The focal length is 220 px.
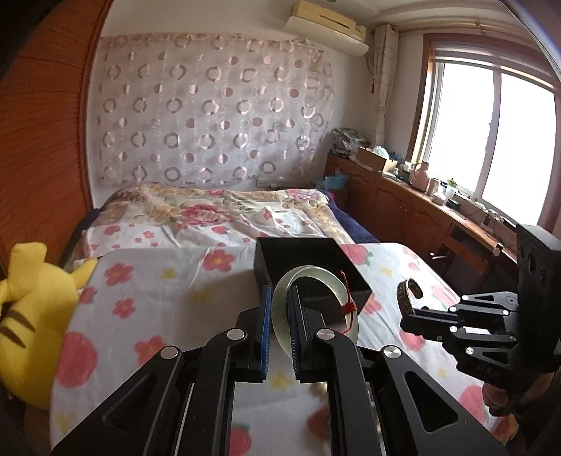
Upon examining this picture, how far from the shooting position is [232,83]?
1508mm

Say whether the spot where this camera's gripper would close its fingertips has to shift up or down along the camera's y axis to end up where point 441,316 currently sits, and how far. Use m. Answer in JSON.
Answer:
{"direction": "down", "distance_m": 0.032}

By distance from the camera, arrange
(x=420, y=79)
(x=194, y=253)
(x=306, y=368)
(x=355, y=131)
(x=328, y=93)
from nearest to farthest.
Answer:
(x=306, y=368) → (x=194, y=253) → (x=420, y=79) → (x=328, y=93) → (x=355, y=131)

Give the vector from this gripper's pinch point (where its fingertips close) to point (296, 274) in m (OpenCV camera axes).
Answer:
(0.011, -0.010, 0.015)

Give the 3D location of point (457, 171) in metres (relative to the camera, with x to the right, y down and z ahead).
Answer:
(1.549, -0.588, 1.348)

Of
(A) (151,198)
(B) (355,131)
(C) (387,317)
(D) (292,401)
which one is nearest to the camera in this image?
(D) (292,401)

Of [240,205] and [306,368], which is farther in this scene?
[240,205]

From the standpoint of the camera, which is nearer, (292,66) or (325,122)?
(292,66)

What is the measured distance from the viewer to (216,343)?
74 millimetres

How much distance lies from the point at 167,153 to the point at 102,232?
125.0cm

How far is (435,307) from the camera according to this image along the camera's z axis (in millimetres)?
310

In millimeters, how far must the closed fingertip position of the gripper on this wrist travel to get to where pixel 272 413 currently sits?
134

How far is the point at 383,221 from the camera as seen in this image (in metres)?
1.600

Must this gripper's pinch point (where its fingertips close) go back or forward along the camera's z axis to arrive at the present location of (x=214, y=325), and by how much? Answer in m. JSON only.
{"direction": "forward", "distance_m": 0.106}

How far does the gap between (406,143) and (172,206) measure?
2.043 metres

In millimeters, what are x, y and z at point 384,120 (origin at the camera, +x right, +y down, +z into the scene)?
(1055, -1194, 1764)

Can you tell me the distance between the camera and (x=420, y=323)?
0.143 m

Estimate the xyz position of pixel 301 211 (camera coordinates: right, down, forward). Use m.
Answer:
(0.121, -0.160, 1.253)

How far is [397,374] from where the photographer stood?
0.170ft

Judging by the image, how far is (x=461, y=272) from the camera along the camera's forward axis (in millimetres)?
1039

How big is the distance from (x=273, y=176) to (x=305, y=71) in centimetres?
115.4

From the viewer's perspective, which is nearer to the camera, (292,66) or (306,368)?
(306,368)

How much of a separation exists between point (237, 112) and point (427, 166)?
5.528 ft

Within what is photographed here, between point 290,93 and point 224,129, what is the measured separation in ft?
2.343

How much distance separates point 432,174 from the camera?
1.446m

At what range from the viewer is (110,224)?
0.743 meters

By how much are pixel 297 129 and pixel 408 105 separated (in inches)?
46.06
